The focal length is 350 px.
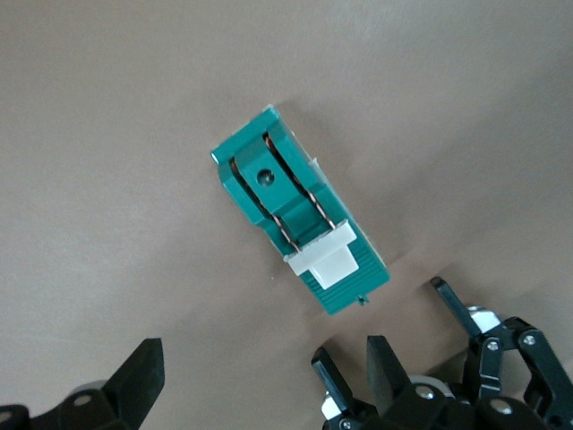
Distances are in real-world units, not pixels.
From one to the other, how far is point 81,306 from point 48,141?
0.12 m

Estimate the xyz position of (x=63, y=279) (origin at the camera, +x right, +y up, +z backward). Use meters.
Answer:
(-0.158, -0.045, -0.241)

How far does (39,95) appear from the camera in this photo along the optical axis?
21.3cm

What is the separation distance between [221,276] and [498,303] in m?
0.19

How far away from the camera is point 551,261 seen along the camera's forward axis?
8.74 inches

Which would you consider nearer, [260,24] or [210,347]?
[260,24]

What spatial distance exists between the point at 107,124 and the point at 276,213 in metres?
0.13

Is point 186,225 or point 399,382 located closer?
point 399,382

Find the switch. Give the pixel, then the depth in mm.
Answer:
[299, 210], 185 mm

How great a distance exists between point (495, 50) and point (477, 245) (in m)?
0.12

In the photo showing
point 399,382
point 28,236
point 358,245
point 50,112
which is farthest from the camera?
point 28,236

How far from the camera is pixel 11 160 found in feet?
0.73

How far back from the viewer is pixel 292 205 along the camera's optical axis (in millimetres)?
178

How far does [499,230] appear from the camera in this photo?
219 mm

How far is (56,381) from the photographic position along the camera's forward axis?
0.856 feet

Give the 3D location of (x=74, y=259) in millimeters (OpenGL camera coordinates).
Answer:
(-147, -30, -236)

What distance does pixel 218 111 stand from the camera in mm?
210

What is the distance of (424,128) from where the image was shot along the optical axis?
20.7 centimetres
